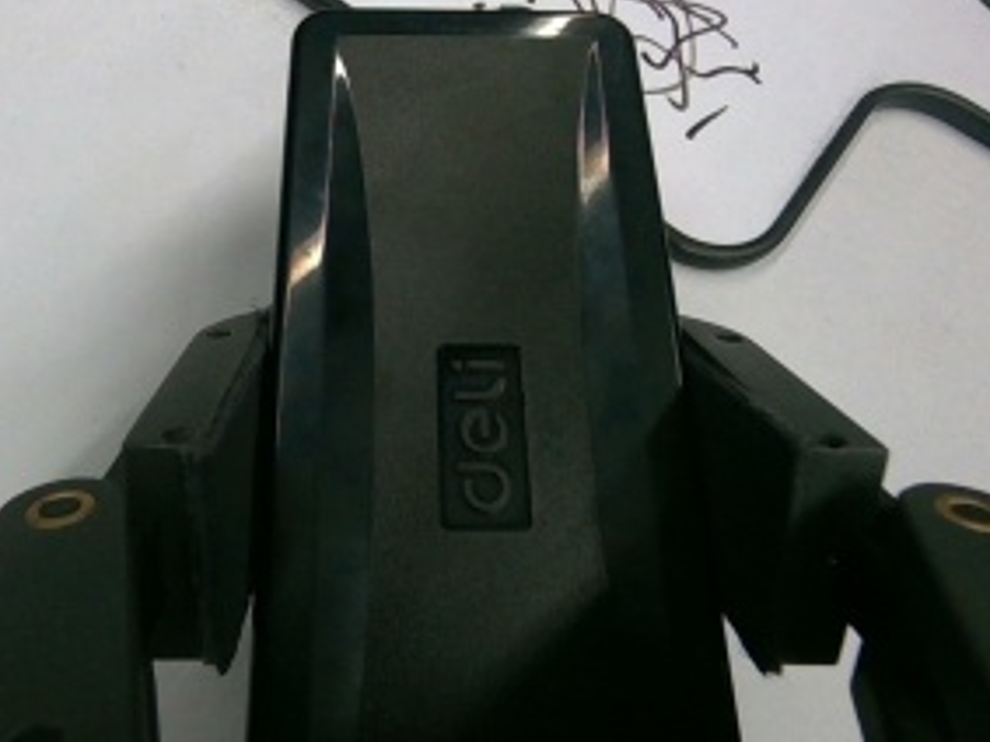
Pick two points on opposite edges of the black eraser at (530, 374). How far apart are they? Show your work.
Actual span ≈ 4.4 cm
Endpoints: (274, 374), (680, 374)
Apparent span = 680 - 274 = 406 px
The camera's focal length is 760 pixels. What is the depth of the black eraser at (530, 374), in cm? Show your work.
Depth = focal length * actual span / apparent span = 760 * 4.4 / 406 = 8.2 cm
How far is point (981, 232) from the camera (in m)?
0.170
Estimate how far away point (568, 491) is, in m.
0.077
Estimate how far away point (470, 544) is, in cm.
7.5
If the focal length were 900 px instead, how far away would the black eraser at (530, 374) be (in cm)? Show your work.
Depth = focal length * actual span / apparent span = 900 * 4.4 / 406 = 9.8 cm
